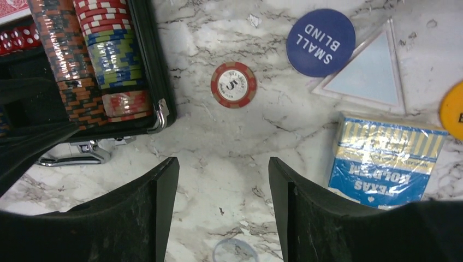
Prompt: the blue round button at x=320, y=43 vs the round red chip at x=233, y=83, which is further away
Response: round red chip

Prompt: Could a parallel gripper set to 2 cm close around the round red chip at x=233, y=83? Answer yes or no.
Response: no

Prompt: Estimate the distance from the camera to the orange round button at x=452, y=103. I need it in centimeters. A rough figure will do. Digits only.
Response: 16

